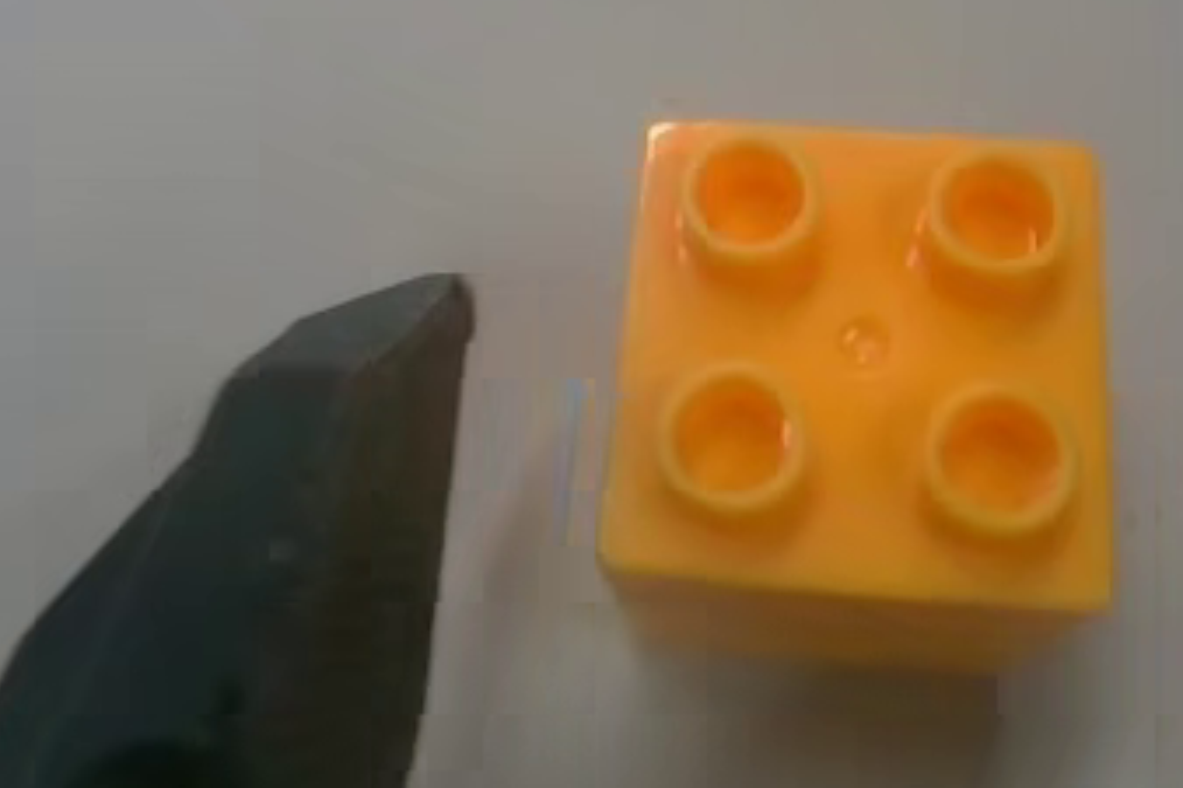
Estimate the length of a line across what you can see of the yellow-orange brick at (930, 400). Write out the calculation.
Real size ≈ 3.1 cm
Endpoints: (622, 383), (1104, 411)
Apparent size = √((1104 - 622)² + (411 - 383)²) = 483 px
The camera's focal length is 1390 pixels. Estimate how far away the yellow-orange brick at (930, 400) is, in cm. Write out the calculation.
Depth = focal length × real size / apparent size = 1390 × 3.1 / 483 = 8.9 cm
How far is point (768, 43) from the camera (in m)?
0.135
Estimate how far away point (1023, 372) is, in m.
0.090
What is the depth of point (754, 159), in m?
0.096
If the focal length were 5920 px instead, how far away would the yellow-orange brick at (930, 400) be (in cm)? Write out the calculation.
Depth = focal length × real size / apparent size = 5920 × 3.1 / 483 = 38.0 cm
